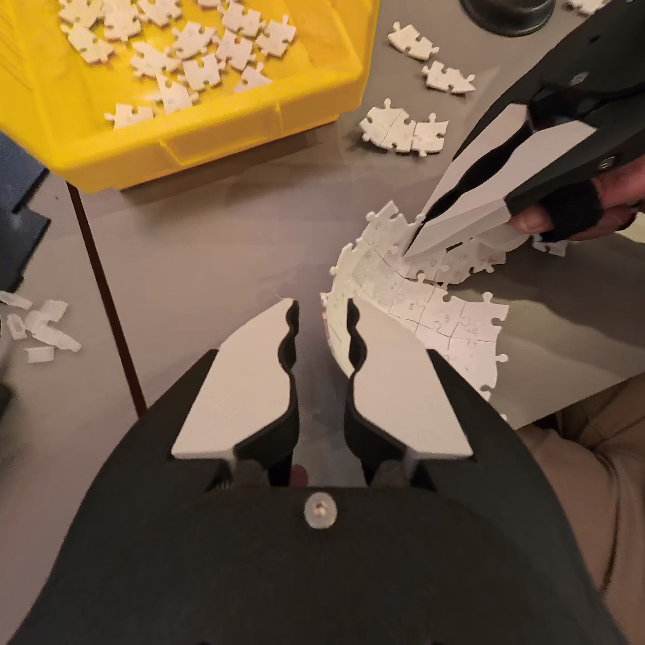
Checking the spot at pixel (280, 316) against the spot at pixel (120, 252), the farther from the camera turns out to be the spot at pixel (120, 252).
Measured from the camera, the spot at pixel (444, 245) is 17.1 centimeters away.
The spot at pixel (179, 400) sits 7.4 centimeters from the camera.
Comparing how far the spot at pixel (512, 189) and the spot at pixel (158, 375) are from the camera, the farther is the spot at pixel (158, 375).
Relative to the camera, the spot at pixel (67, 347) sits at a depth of 20.3 centimeters.
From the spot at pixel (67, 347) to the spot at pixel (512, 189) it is 30.8 centimeters.
